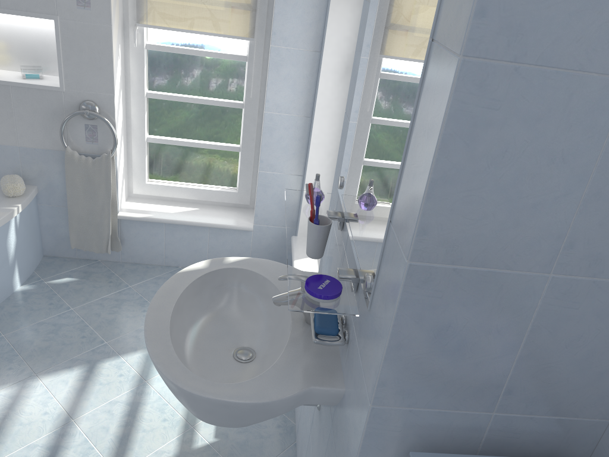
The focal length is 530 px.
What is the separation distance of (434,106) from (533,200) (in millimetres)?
218

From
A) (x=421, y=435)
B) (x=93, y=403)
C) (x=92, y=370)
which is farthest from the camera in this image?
(x=92, y=370)

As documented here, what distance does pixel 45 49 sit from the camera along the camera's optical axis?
2738 millimetres

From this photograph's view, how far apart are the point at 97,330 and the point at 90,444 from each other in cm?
68

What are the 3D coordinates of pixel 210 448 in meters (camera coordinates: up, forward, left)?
(-0.87, 2.07, 0.37)

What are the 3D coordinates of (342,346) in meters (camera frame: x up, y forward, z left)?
(-0.31, 1.37, -0.10)

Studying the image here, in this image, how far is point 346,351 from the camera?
4.30 ft

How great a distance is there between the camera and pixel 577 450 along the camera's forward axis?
112 centimetres

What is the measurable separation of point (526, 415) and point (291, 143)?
2022 mm

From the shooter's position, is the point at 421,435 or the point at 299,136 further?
the point at 299,136

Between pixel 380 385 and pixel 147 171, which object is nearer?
pixel 380 385

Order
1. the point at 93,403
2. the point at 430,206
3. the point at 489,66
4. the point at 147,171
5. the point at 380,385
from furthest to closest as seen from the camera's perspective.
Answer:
the point at 147,171 → the point at 93,403 → the point at 380,385 → the point at 430,206 → the point at 489,66

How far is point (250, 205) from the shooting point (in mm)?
3230

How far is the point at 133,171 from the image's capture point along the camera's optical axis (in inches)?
121

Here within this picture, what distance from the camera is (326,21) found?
2.51 m

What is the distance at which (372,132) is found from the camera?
1.23 meters

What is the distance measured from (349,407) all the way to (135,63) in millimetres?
2259

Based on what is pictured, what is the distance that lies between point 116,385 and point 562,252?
1991 millimetres

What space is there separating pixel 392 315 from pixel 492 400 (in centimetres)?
30

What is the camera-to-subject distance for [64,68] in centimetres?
260

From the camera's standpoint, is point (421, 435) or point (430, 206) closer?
point (430, 206)

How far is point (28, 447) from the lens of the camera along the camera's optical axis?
1976mm

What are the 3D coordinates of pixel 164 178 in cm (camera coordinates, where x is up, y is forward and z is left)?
(29, 312, 83)
